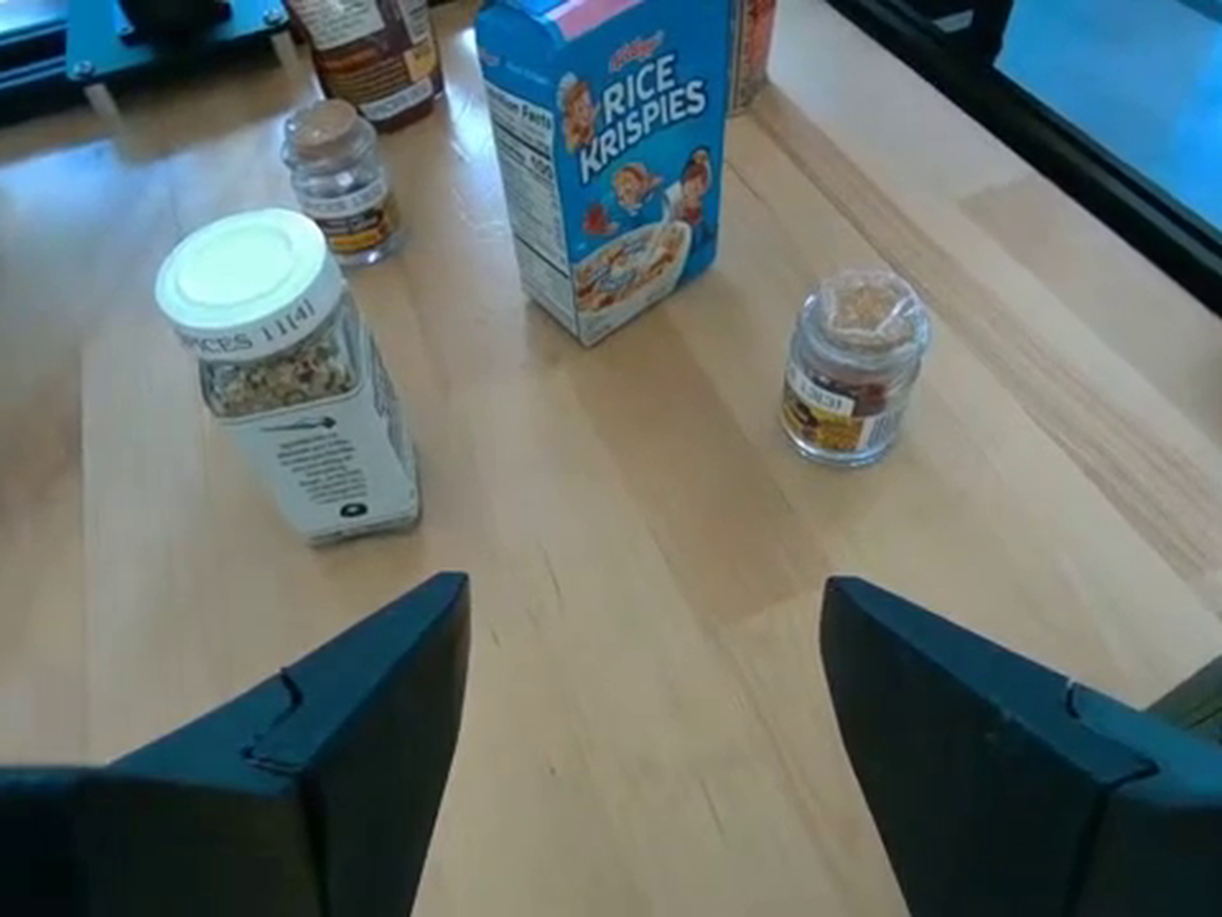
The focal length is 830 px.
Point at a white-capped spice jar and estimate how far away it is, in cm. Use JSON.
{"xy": [258, 304], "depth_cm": 20.0}
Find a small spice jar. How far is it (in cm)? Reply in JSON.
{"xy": [861, 332], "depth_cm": 24.5}
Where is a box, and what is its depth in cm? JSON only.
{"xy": [602, 67], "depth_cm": 24.5}
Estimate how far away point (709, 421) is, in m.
0.30
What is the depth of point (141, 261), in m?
0.39
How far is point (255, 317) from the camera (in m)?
0.20
